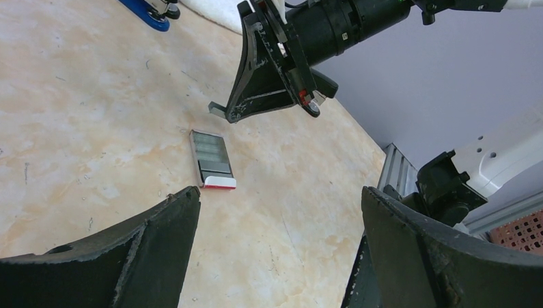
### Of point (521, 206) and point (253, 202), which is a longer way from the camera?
Point (521, 206).

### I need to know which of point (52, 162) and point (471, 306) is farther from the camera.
Point (52, 162).

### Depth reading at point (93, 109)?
~278 mm.

